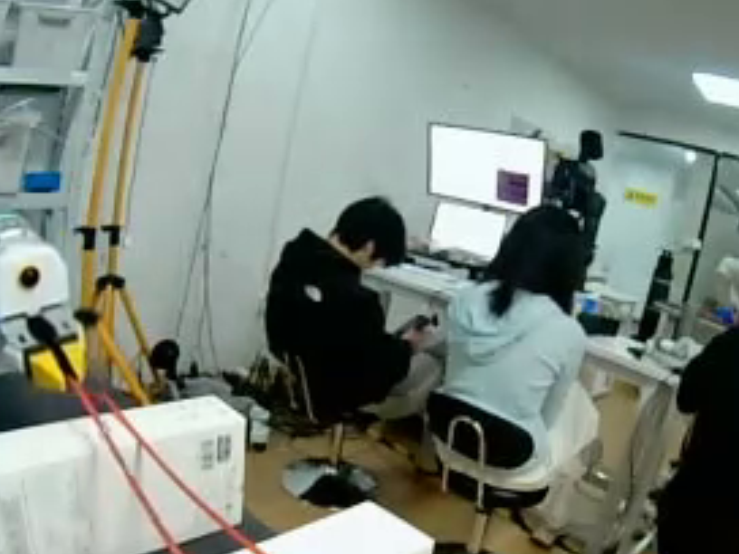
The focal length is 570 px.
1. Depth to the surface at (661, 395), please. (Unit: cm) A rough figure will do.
159 centimetres
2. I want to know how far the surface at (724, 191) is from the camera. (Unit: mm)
5097 millimetres
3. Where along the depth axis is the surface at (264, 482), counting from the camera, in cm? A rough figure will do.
202 centimetres
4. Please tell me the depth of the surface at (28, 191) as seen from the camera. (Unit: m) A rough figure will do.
1.78 metres
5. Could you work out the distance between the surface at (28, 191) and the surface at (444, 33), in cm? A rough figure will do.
285 centimetres
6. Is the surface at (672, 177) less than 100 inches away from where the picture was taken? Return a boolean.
False
